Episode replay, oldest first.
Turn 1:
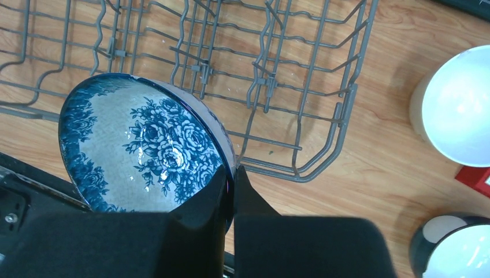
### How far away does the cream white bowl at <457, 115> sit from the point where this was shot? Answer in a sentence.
The depth at the cream white bowl at <457, 115> is 11.5 inches.

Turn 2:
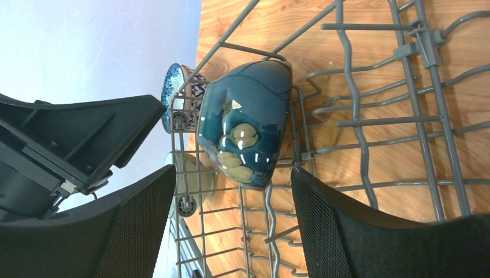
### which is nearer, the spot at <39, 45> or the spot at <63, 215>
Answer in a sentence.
Checking the spot at <39, 45> against the spot at <63, 215>, the one with less depth is the spot at <63, 215>.

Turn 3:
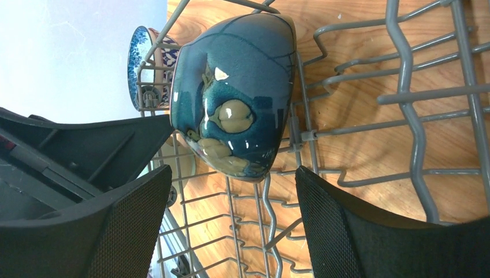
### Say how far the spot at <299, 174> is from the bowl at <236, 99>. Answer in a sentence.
The distance of the spot at <299, 174> from the bowl at <236, 99> is about 2.1 inches.

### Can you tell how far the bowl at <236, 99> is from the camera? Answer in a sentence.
The distance between the lens and the bowl at <236, 99> is 5.2 inches.

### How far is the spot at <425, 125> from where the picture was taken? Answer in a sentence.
The camera is separated from the spot at <425, 125> by 5.4 inches.

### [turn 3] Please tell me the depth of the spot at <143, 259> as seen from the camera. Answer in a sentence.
The distance between the lens and the spot at <143, 259> is 4.3 inches.

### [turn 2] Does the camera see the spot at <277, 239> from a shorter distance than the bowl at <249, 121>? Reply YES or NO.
NO

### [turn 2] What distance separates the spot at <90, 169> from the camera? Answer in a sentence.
The distance between the lens and the spot at <90, 169> is 7.2 inches.

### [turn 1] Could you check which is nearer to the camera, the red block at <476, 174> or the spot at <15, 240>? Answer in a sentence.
Looking at the red block at <476, 174> and the spot at <15, 240>, what sits nearer the lens is the red block at <476, 174>.

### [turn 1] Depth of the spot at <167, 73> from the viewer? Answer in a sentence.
The distance from the camera to the spot at <167, 73> is 12.9 inches.

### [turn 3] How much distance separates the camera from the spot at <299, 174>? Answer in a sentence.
The photo places the spot at <299, 174> at a depth of 5.4 inches.

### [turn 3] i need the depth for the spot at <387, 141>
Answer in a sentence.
Seen from the camera, the spot at <387, 141> lies at a depth of 6.1 inches.

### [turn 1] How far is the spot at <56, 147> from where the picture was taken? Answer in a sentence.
Seen from the camera, the spot at <56, 147> lies at a depth of 14.0 inches.

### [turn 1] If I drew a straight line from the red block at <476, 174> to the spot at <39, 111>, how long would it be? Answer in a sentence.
Measured in 3D, the distance from the red block at <476, 174> to the spot at <39, 111> is 22.4 inches.

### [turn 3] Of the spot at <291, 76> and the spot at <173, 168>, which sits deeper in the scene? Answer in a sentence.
When the spot at <291, 76> and the spot at <173, 168> are compared by camera distance, the farther is the spot at <173, 168>.

